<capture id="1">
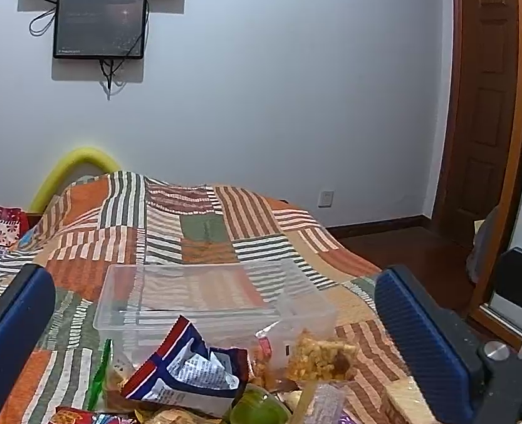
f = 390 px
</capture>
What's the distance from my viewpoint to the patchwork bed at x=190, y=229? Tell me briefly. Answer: About 2.8ft from the camera.
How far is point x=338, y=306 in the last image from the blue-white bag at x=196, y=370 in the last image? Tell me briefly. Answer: About 1.0ft apart.
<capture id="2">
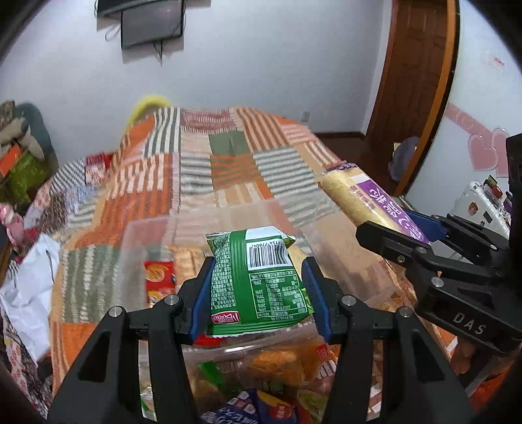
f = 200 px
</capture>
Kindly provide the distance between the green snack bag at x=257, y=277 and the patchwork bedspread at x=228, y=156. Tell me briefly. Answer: They're about 1.5ft apart.
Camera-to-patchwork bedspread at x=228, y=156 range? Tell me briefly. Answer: 1.7ft from the camera.
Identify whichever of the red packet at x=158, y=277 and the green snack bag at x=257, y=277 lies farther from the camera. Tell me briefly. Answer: The red packet lies farther out.
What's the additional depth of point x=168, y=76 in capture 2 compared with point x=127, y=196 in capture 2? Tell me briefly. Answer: Estimated 2.1ft.
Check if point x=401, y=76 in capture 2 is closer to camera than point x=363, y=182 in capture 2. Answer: nope
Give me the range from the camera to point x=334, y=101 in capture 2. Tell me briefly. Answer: Somewhere near 5.4ft.
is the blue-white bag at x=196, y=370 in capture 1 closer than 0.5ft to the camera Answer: nope
